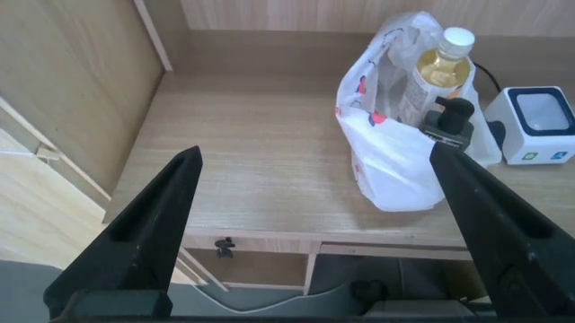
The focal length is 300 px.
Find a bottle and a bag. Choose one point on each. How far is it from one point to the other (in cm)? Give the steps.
Bottle: at (436, 80), depth ≈ 39.6 cm
Bag: at (396, 178), depth ≈ 37.8 cm
Offset in the image plane ≈ 14.4 cm
Depth offset = 39.6 - 37.8 = 1.8 cm
Straight-line distance = √(offset in the image plane² + depth offset²) = √(14.4² + 1.8²) = 14.5 cm
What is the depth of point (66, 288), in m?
0.070
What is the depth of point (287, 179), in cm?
46.0
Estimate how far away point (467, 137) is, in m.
0.385
